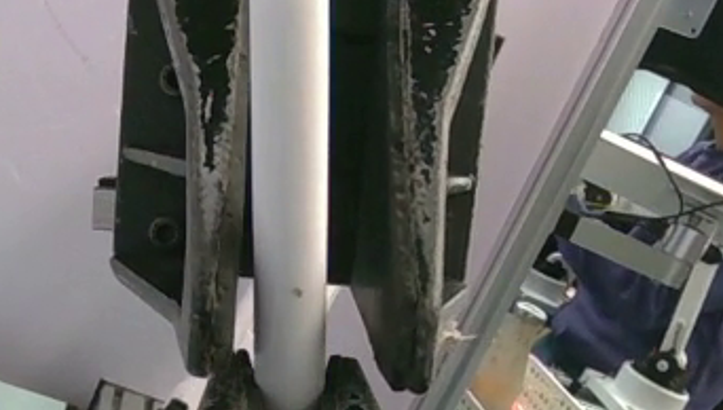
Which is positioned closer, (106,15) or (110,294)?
(106,15)

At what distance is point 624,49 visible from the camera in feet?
2.67

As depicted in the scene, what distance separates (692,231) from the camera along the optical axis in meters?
0.96

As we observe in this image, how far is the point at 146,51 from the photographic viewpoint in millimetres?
177

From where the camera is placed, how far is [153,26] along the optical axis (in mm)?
178

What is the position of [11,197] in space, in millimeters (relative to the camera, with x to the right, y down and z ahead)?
(-299, -6, 761)

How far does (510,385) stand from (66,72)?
647 millimetres

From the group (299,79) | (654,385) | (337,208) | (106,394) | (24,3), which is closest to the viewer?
(299,79)

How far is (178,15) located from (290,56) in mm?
37

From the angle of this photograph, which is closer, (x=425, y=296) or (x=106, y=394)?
(x=425, y=296)

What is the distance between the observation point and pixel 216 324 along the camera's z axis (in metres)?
0.12

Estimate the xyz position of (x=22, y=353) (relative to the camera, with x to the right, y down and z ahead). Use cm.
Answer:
(-30.7, 13.4, 79.7)

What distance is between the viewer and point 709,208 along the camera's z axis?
0.94 metres

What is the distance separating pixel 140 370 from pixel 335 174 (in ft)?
2.27

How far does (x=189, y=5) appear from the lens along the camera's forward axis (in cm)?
14.8

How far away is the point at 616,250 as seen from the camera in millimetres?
979

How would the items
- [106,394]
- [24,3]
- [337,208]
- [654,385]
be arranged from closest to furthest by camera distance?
[337,208]
[24,3]
[106,394]
[654,385]

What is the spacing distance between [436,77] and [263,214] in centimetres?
4.1

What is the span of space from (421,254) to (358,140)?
6.6 centimetres

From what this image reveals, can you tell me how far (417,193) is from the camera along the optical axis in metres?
0.13

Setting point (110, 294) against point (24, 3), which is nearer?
point (24, 3)

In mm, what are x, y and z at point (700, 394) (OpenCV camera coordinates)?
(531, 299, 1438)

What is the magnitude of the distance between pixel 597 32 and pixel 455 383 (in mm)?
345
